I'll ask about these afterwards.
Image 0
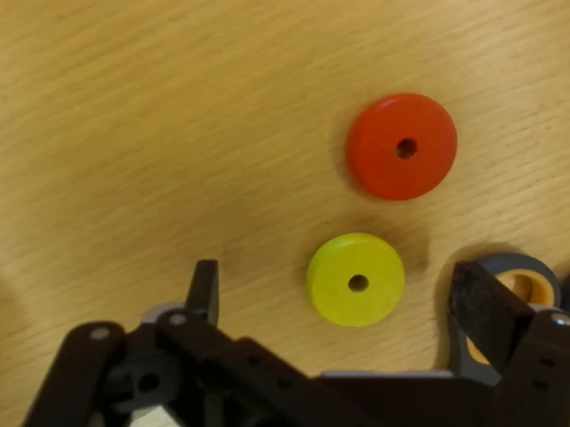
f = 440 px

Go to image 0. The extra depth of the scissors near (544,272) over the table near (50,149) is 28 mm.
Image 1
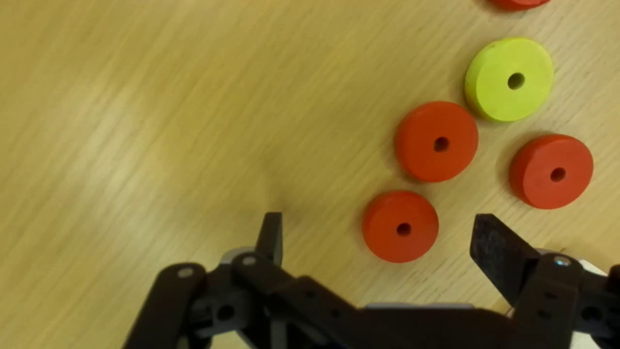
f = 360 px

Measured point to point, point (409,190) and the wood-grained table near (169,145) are 115 mm apart.
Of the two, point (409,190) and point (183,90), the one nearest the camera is point (183,90).
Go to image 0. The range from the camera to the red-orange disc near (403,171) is 155 mm.
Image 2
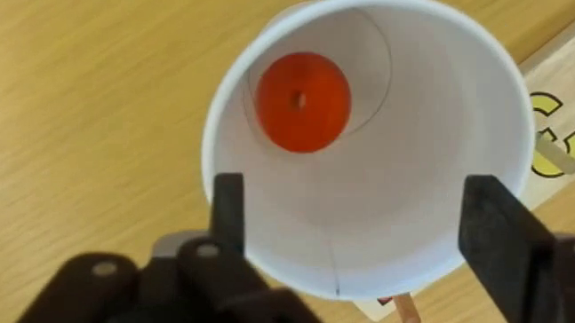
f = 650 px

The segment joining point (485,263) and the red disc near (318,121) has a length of 106 mm.
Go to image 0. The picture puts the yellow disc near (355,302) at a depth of 170 mm.
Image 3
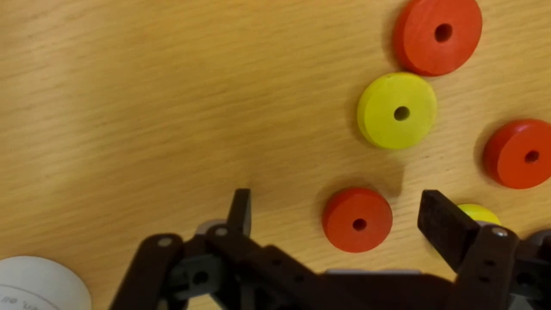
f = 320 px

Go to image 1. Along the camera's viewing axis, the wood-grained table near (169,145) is 157 mm out.
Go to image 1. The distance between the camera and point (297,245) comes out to 180 mm.
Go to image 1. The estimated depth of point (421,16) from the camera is 150 mm.
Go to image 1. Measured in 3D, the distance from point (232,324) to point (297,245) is 69 mm.
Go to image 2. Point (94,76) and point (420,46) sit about 136 mm from each other.
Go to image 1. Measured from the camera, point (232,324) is 115 mm away.
